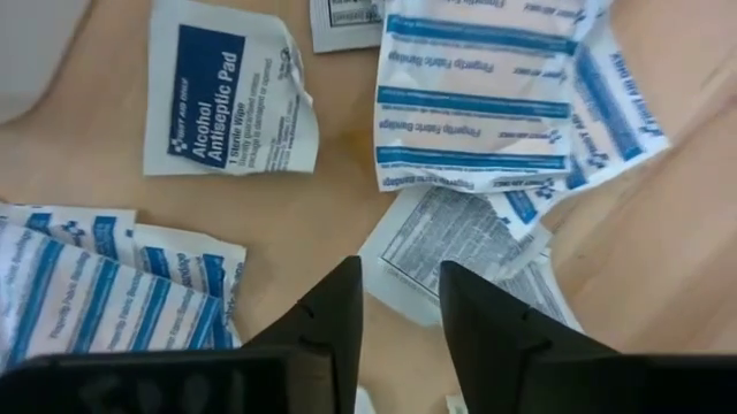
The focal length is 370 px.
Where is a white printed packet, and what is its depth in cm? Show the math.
Pixel: (232, 121)
Edge pixels: (149, 87), (303, 87)
Span in pixels = 303 - 149 = 154 px
Real span: about 4.4 cm
Distance = focal length * real span / span in pixels = 370 * 4.4 / 154 = 10.6 cm
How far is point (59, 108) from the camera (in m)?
0.103
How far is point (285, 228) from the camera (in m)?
0.117
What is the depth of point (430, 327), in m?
0.130
